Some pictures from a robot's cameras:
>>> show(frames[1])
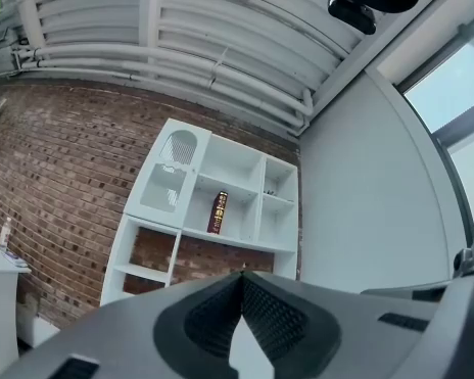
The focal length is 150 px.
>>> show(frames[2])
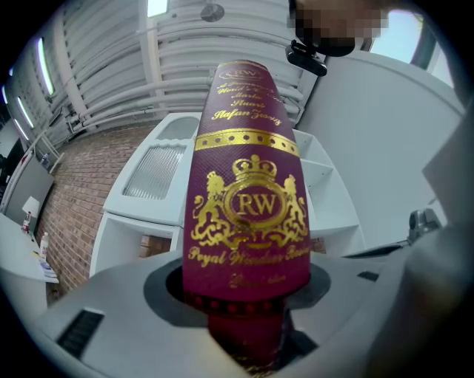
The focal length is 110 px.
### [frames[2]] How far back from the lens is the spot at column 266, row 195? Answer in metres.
approx. 0.056 m

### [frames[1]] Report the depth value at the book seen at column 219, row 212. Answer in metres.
approx. 0.882 m

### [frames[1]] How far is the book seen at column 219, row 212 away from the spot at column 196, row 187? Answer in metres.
approx. 0.254 m

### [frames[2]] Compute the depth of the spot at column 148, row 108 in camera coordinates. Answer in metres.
approx. 0.987 m

